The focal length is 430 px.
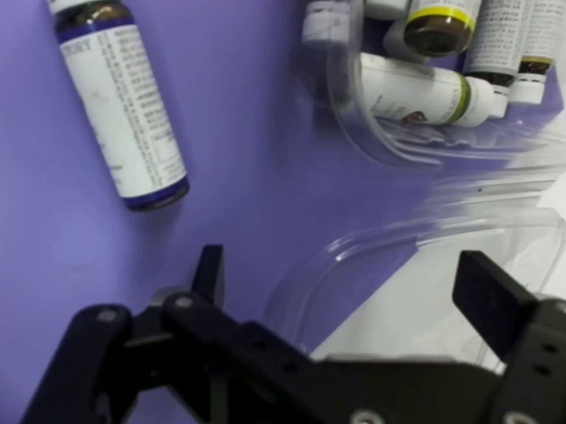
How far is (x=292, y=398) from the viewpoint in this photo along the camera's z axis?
75 millimetres

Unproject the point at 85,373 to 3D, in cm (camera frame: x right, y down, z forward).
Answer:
(-4.0, 3.3, 8.6)

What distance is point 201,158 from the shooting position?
0.566ft

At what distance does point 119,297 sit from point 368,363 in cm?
11.0

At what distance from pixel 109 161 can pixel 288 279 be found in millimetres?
102

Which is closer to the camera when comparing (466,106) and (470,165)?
(466,106)

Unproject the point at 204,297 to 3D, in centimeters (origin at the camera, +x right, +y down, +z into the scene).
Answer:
(-2.3, 2.5, 12.3)

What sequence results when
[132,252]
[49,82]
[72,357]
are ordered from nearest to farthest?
[72,357]
[49,82]
[132,252]

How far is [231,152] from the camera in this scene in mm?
178

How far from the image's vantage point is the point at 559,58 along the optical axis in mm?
266

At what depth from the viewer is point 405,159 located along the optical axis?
20.7cm

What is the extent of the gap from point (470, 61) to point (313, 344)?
0.160 meters

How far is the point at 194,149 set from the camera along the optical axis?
17.0cm

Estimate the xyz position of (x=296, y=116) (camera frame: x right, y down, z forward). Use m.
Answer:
(0.006, -0.042, 0.189)

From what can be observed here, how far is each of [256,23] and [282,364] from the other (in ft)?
0.449

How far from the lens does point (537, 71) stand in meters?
0.225

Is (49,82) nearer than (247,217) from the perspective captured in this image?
Yes

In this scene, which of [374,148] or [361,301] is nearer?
[374,148]

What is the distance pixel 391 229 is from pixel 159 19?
0.150m

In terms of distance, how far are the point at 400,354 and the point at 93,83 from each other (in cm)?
21.9

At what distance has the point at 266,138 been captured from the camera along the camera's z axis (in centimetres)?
18.4

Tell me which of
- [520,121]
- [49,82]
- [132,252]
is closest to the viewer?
[49,82]

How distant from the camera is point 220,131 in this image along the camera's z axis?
17.4 cm
